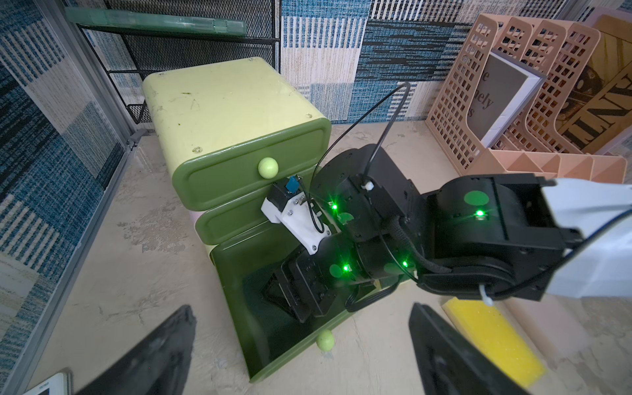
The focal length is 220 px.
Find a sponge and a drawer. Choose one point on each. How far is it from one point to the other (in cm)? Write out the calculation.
Sponge: at (479, 321), depth ≈ 33.6 cm
Drawer: at (220, 176), depth ≈ 25.1 cm
Gap in the image plane ≈ 41.4 cm
Depth gap = 33.6 − 25.1 = 8.5 cm
Straight-line distance = √(gap in the image plane² + depth gap²) = √(41.4² + 8.5²) = 42.3 cm
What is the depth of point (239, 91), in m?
0.308
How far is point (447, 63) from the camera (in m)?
0.632
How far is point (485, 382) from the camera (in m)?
0.064
